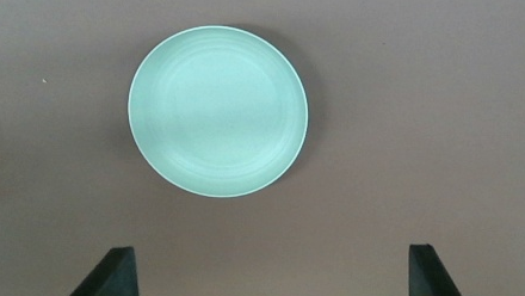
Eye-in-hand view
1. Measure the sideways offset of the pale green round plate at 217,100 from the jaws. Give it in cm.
Left: 9.5 centimetres
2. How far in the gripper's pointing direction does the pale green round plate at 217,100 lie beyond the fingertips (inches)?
16.9 inches
